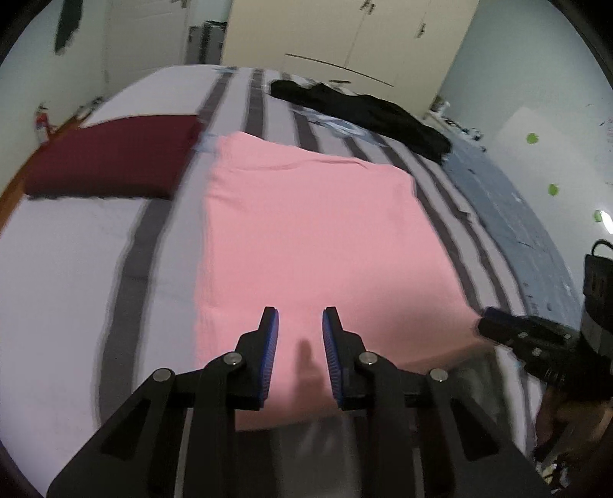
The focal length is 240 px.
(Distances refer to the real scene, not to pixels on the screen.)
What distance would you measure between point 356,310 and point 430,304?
99 millimetres

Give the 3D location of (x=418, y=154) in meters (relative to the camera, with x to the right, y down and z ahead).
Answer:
(0.316, -0.261, 0.536)

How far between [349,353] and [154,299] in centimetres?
16.4

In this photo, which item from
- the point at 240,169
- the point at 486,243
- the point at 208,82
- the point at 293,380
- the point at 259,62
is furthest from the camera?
the point at 259,62

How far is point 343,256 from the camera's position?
23.2 centimetres

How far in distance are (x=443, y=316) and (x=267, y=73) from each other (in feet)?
2.908

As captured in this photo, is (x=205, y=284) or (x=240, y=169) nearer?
(x=205, y=284)

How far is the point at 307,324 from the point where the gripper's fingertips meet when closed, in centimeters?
4.9

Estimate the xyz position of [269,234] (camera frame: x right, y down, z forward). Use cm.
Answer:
(-2.9, -1.6, 22.1)

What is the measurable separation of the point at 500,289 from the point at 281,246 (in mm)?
377

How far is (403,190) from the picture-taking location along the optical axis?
0.354 metres

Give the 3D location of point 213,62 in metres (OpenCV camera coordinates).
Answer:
(-0.569, -1.228, 1.080)

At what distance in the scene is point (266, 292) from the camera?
7.21 inches

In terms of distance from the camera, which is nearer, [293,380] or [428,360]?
[293,380]

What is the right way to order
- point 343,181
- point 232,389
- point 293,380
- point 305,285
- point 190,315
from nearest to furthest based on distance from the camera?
point 232,389, point 293,380, point 190,315, point 305,285, point 343,181

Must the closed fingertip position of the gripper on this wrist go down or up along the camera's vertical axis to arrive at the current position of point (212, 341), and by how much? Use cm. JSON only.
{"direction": "down", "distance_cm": 3.0}

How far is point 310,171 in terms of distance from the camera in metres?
0.306

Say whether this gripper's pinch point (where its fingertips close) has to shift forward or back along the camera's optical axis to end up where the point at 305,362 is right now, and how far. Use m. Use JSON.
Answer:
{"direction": "forward", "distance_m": 0.025}

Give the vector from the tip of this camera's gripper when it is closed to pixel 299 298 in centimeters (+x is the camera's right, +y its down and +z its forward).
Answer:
(-0.1, 0.3, 5.7)

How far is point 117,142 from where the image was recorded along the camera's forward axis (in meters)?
0.230

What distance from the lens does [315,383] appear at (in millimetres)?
149

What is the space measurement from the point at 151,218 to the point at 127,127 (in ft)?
0.646

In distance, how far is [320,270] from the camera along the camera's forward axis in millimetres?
213

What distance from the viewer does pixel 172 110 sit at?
0.369 metres

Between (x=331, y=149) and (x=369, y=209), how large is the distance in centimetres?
17.4

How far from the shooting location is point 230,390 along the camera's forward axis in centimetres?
6.3

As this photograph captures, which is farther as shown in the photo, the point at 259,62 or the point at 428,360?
the point at 259,62
